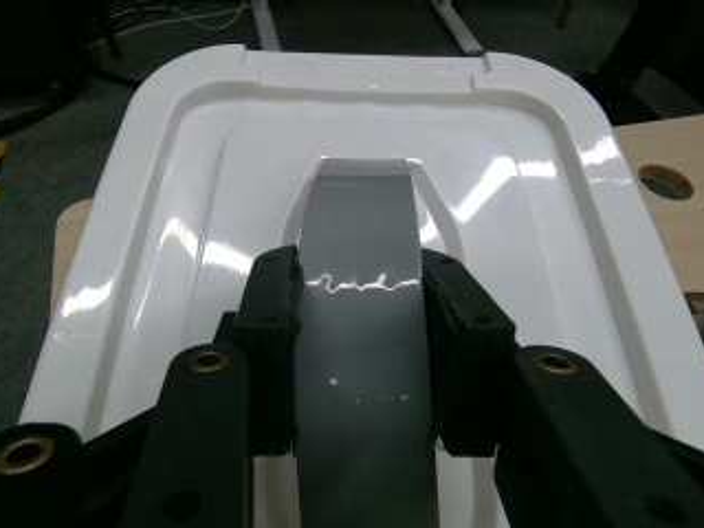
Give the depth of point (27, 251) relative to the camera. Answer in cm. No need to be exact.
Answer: 108
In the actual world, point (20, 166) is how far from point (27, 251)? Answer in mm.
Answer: 329
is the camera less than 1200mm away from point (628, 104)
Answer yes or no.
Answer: No.
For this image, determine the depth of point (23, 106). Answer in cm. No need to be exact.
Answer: 139
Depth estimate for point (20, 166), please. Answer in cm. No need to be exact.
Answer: 125
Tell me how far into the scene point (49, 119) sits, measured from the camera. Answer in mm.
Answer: 1374
